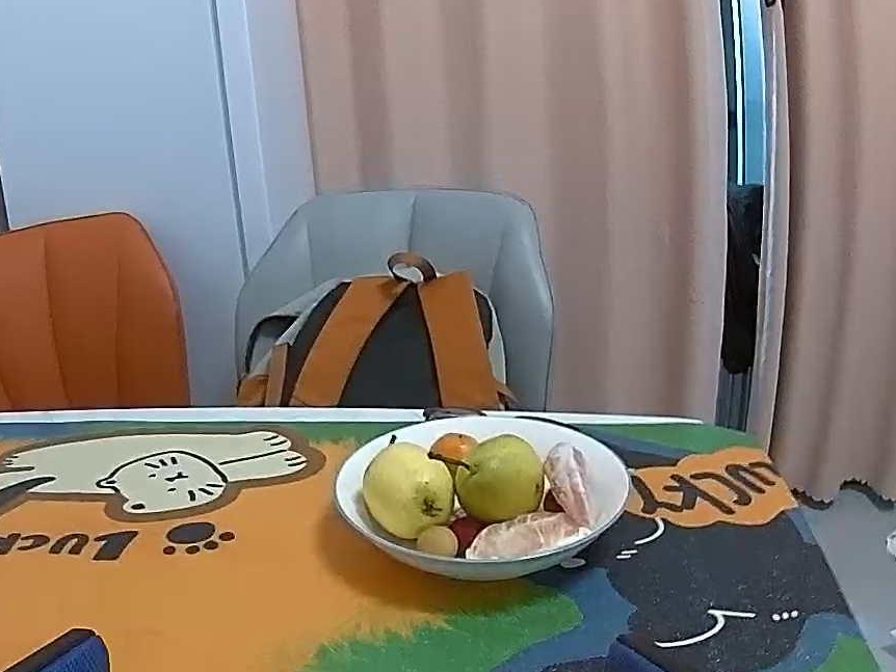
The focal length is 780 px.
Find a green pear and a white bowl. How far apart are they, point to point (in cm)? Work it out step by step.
Green pear: at (499, 480), depth ≈ 48.7 cm
White bowl: at (609, 480), depth ≈ 52.4 cm
Gap across the image ≈ 8.7 cm
Depth gap = 52.4 - 48.7 = 3.7 cm
Straight-line distance = sqrt(gap across the image^2 + depth gap^2) = sqrt(8.7^2 + 3.7^2) = 9.5 cm
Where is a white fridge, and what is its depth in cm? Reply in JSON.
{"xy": [141, 53], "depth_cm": 119.9}
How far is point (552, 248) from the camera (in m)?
1.677
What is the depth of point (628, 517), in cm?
54.1
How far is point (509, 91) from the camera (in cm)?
154.6
